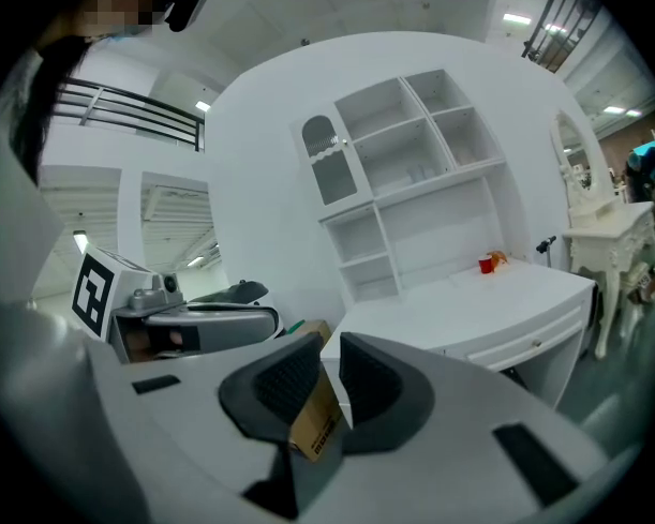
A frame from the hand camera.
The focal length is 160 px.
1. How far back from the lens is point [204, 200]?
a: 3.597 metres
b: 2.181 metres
b
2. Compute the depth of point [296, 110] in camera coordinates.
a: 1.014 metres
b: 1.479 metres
a
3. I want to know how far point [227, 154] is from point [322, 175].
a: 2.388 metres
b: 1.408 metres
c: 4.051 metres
b
